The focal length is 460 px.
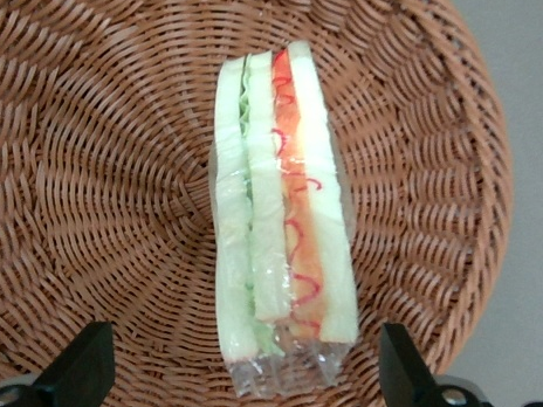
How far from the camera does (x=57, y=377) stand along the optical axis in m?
0.118

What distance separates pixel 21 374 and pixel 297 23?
0.238m

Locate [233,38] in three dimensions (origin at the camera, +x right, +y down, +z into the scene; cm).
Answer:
(-2.0, -8.9, 24.1)

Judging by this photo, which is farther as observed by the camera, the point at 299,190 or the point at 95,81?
the point at 95,81

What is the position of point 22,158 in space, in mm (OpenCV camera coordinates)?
(-141, -26, 260)

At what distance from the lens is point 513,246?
0.281 metres

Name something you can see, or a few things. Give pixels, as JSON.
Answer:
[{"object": "clear-wrapped triangular white-bread sandwich", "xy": [281, 214]}]

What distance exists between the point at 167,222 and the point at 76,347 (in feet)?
0.453

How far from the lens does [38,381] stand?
118mm

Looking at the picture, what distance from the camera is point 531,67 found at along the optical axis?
0.259m

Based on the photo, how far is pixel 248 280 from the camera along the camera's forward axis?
0.522 ft

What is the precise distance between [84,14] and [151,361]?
7.87 inches

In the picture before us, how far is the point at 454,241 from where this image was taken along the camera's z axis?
0.233 metres

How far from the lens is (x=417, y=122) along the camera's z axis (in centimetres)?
24.2

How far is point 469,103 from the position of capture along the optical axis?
205 millimetres

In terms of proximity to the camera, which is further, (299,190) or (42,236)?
(42,236)

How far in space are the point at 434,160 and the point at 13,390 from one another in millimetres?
208

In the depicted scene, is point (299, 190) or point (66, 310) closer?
point (299, 190)
